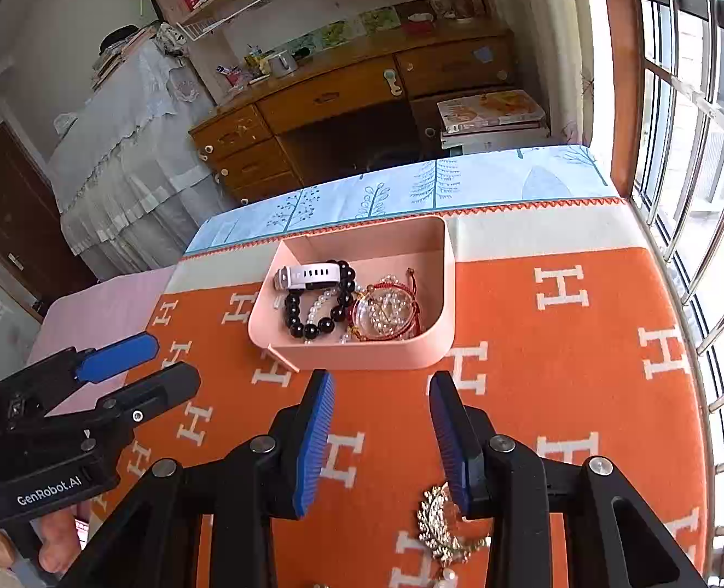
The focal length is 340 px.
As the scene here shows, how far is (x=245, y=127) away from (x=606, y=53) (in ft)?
3.668

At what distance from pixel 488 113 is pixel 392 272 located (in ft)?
1.916

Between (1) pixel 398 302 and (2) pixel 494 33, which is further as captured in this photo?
(2) pixel 494 33

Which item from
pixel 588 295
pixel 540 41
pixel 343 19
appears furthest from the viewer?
pixel 343 19

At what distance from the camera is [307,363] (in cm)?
28.3

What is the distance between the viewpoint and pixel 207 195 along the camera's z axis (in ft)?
4.329

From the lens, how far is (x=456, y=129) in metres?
0.675

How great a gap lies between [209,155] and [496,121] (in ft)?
3.511

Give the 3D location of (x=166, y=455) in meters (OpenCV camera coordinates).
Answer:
(-0.221, 0.178, 0.297)

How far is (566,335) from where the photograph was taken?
0.224 m

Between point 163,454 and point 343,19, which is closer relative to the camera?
point 163,454

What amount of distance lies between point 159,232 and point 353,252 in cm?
149.4

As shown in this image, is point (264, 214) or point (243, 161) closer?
point (264, 214)

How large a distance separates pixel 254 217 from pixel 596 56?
0.613m

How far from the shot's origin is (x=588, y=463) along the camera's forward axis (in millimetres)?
63

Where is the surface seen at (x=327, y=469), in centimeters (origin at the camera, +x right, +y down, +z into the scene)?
(-2.8, 13.5, 23.4)

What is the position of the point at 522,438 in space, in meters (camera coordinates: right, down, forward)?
(0.108, 0.099, 0.195)

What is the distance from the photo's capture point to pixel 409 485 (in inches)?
8.08

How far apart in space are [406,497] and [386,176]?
39.1cm

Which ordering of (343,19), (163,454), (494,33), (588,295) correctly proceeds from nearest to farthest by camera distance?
(588,295) → (163,454) → (494,33) → (343,19)

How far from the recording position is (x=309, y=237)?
13.42 inches

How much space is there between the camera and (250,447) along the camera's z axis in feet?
0.244

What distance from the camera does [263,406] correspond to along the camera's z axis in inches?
11.49
